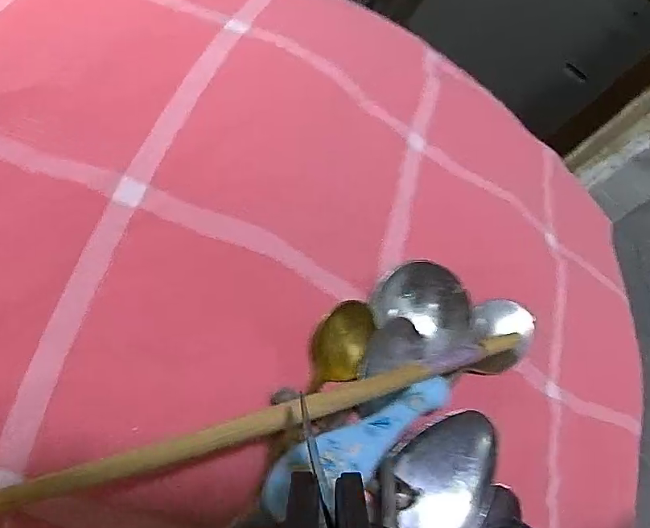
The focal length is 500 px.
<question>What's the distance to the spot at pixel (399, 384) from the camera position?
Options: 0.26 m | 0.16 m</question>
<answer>0.16 m</answer>
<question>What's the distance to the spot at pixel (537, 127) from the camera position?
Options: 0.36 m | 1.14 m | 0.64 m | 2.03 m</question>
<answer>1.14 m</answer>
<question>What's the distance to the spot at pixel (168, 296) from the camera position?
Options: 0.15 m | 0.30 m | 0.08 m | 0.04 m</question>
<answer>0.15 m</answer>
